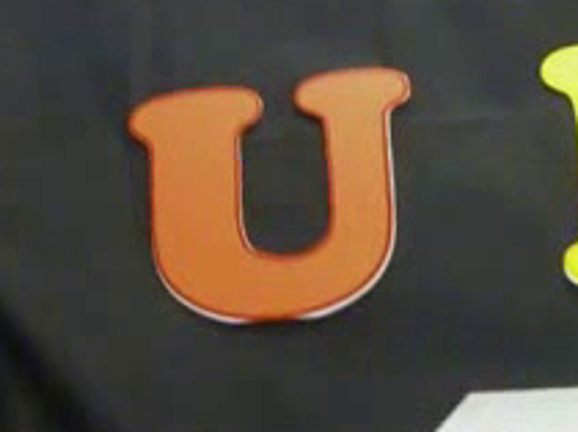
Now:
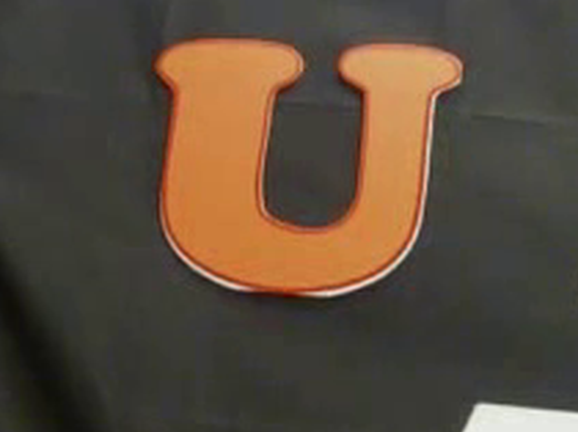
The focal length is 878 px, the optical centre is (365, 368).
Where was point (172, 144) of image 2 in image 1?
[154, 196]
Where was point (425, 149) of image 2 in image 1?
[387, 164]
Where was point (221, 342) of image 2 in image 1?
[230, 373]
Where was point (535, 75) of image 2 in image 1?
[478, 75]
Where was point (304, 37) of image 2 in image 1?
[258, 76]
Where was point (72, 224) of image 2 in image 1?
[74, 281]
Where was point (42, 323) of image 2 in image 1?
[62, 376]
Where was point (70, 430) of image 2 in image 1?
out of view
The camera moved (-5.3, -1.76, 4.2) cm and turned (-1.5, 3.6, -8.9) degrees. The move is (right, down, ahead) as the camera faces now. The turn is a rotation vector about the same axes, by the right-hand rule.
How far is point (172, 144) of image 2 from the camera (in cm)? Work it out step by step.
Same point in image 1: (154, 196)
Lens distortion: too large to triangulate
Depth by eye ≈ 85.9 cm
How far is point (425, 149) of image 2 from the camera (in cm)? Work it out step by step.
Same point in image 1: (387, 164)
Lens distortion: too large to triangulate
Depth by eye ≈ 83.9 cm
